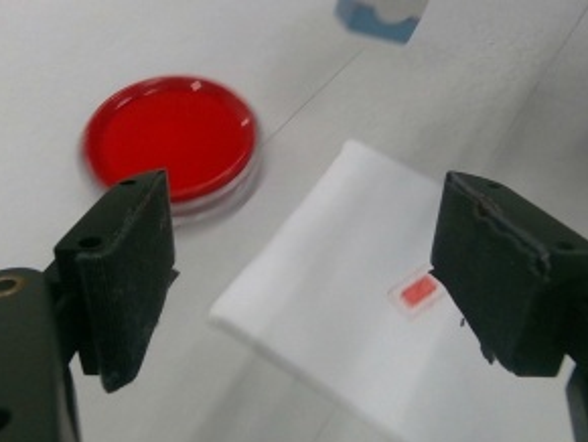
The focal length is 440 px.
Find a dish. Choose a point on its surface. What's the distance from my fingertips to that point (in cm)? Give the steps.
Where the fingertips would meet: at (295, 224), depth: about 10.8 cm
Dish: at (169, 138), depth: about 19.5 cm
Ahead = object depth - fingertip depth = 19.5 - 10.8 = 8.7 cm
Right of the fingertips: about -5.2 cm
Down from the fingertips: about -4.2 cm
Total distance = sqrt(ahead^2 + right^2 + down^2) = sqrt(8.7^2 + (-5.2)^2 + (-4.2)^2) = 11.0 cm
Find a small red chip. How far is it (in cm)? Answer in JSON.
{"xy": [420, 292], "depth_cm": 17.1}
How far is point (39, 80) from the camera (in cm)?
23.2
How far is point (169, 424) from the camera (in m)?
0.143
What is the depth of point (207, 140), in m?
0.194
